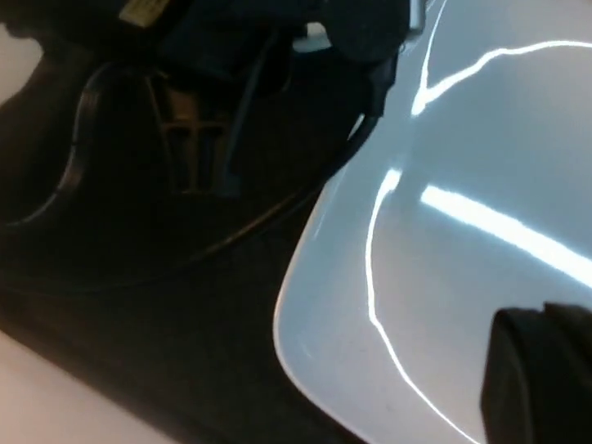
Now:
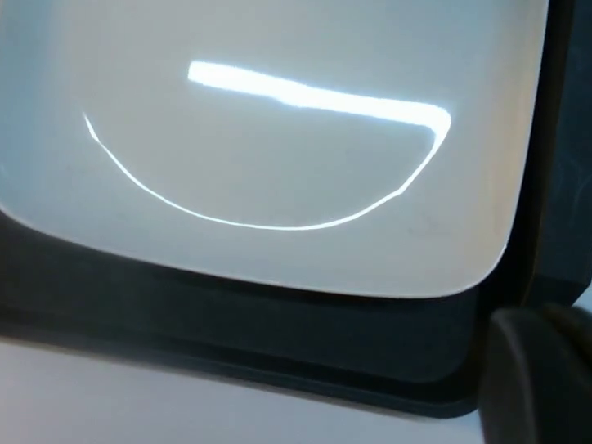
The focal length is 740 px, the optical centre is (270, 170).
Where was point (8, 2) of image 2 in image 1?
[339, 172]
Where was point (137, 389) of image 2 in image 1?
out of view
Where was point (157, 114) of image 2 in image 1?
[448, 315]
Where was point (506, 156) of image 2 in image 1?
out of view
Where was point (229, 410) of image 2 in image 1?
out of view
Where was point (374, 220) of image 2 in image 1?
out of view
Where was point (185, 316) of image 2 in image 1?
out of view
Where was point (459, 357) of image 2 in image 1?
out of view
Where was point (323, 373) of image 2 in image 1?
out of view
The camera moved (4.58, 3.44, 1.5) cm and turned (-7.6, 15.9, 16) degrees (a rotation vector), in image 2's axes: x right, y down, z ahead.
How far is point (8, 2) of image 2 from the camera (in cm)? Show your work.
Match in image 1: (339, 172)
Lens distortion: small
With the camera's turn undone = (339, 172) rotated by (7.6, -15.9, -16) degrees = (118, 83)
Shift in x = 118 - 8 = 110 px
Pixels from centre = 118 - 270 = -152 px
Depth = (focal length · move right - pixels from centre · move ahead) / shift = (740 · 4.58 - (-152) · 1.5) / 110 = (3389.2 - (-228)) / 110 = 3617.2 / 110 = 32.9 cm
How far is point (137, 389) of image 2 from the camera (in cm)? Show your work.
Match in image 1: out of view, so can't triangulate
Depth ≈ 32.7 cm
